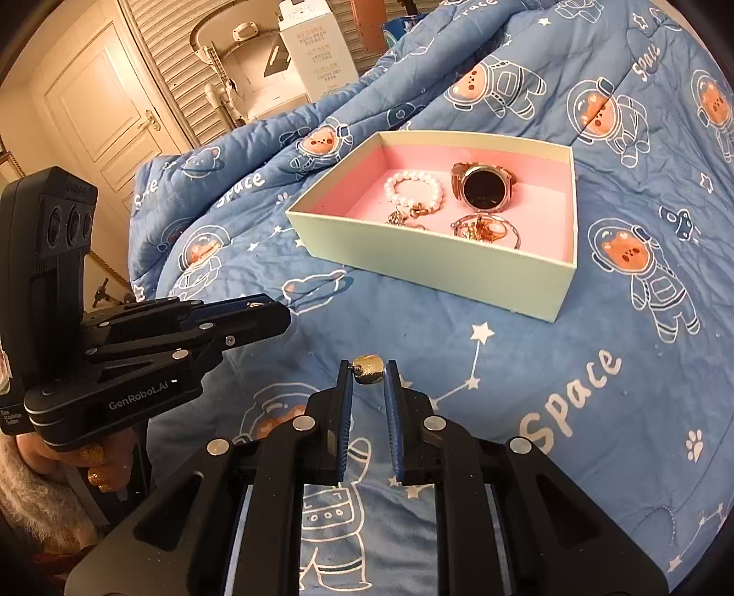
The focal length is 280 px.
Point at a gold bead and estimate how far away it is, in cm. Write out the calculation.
Pixel: (369, 368)
Edges: (366, 355), (370, 384)
Size in pixels = sqrt((370 - 366)^2 + (384 - 355)^2) = 29 px
Physical size ≈ 1.3 cm
Distance from the camera = focal length * physical size / size in pixels = 280 * 1.3 / 29 = 12.6 cm
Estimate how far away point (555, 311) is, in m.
0.131
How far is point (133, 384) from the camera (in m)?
0.070
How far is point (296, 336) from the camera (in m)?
0.188
